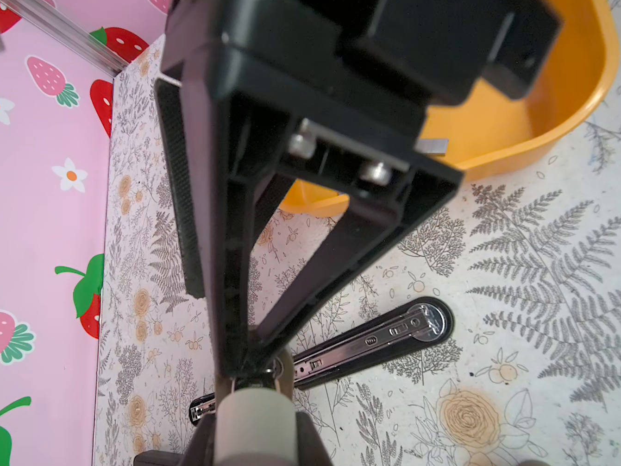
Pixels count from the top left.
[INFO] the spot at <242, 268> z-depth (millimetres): 71
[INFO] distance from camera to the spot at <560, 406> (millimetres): 236
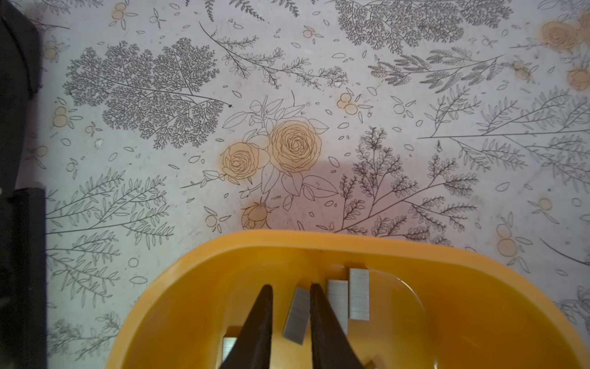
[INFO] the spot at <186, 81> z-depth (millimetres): 164
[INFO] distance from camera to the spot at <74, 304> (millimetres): 131
